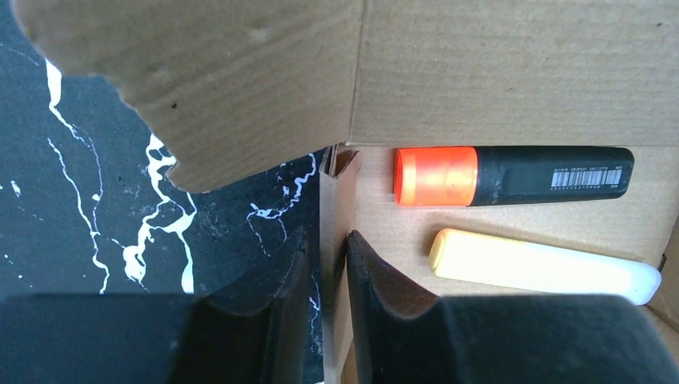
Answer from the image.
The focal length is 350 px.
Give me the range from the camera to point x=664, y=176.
About 6.4 in.
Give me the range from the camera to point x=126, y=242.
About 6.8 in.
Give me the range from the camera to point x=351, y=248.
About 4.9 in.
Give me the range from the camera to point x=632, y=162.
About 6.0 in.
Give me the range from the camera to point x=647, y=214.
About 6.7 in.
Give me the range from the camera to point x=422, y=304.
About 2.8 in.
